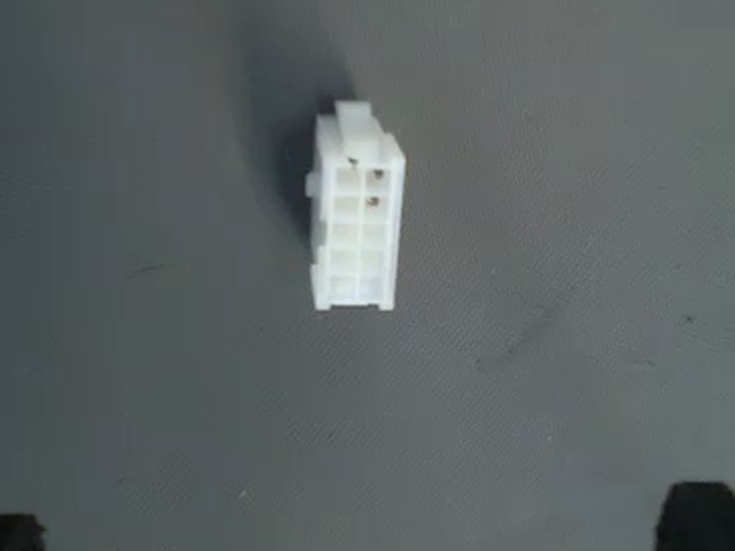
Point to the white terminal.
(358, 212)

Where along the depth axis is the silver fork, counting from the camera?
not in this picture

